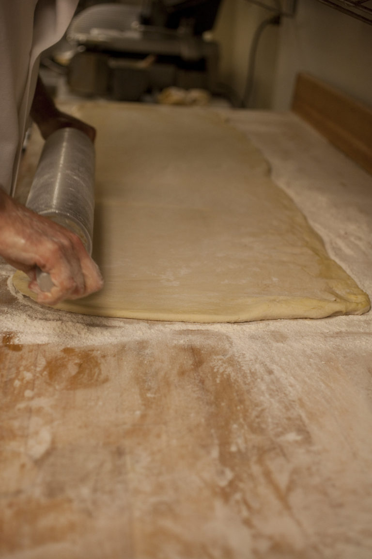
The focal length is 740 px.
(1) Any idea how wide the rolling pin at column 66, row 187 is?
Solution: 0.10 meters.
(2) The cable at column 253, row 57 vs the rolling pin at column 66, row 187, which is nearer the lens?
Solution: The rolling pin.
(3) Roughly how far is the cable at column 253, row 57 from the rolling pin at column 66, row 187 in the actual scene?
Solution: 1.69 meters.
